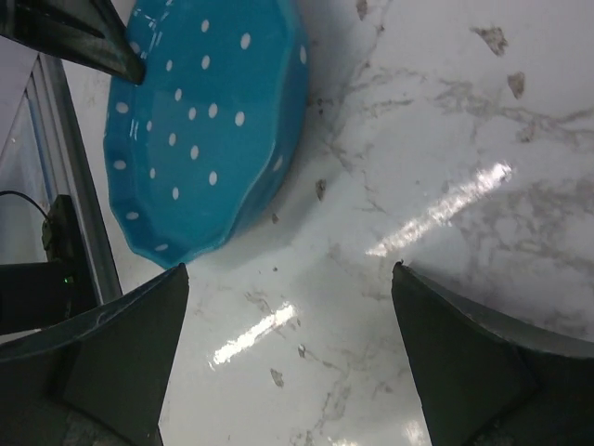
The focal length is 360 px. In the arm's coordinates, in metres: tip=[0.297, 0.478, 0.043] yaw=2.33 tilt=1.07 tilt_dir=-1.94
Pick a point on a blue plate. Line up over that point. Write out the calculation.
Blue plate: pixel (200, 141)
Going straight down, the gripper lands at: (332, 269)
Error right in the image ≈ -0.088 m
Error up in the image ≈ 0.075 m
Image right, in the arm's axes = (cos(yaw), sin(yaw)) = (cos(2.33), sin(2.33)) = (-0.688, 0.725)
Image up, in the arm's axes = (-sin(yaw), cos(yaw)) = (-0.725, -0.688)
Move = error right · image right + error up · image up = -0.088 · (-0.688, 0.725) + 0.075 · (-0.725, -0.688) = (0.006, -0.115) m
Target = tip + move = (0.297, 0.478) + (0.006, -0.115) = (0.303, 0.363) m
Distance to move = √(0.006² + (-0.115)²) = 0.115 m
Lined up before moving (within 0.02 m)? 0.115 ≥ 0.02, so no
